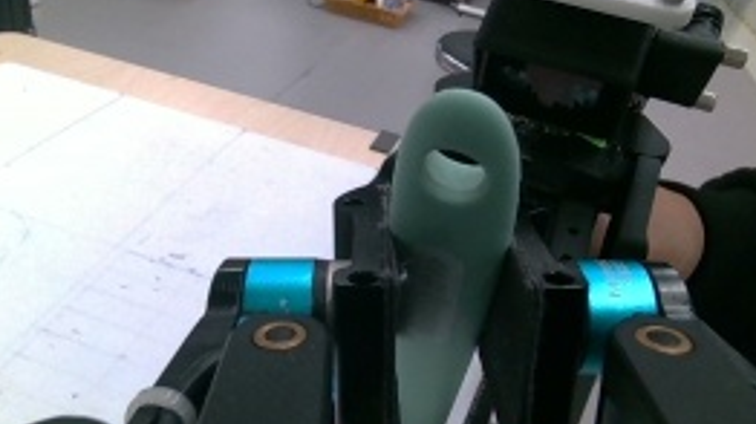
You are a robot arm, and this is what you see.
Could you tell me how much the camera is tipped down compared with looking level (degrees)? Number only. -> 33
